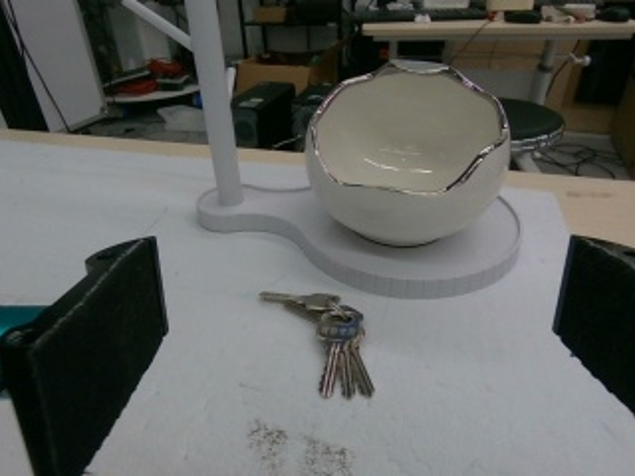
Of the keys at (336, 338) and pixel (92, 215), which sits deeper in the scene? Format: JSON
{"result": "pixel (92, 215)"}
